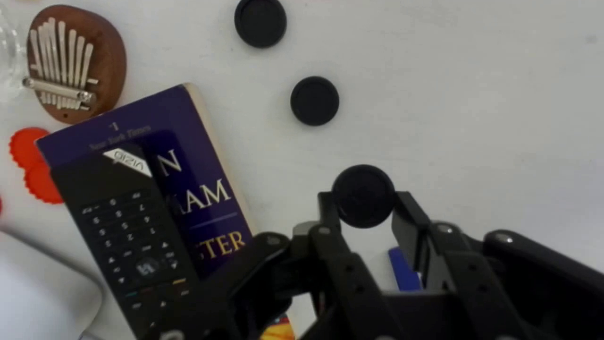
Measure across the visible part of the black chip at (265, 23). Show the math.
Physical span ≈ 3.1 cm
Opposite edges: (235, 23), (286, 23)
Span in pixels = 286 − 235 = 51 px
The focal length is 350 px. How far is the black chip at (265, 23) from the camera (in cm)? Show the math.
Distance = focal length × physical span / span in pixels = 350 × 3.1 / 51 = 21.3 cm
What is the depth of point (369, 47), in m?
0.218
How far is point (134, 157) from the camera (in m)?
0.185
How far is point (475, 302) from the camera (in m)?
0.083
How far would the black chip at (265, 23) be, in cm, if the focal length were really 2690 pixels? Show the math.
Distance = focal length × physical span / span in pixels = 2690 × 3.1 / 51 = 163.5 cm
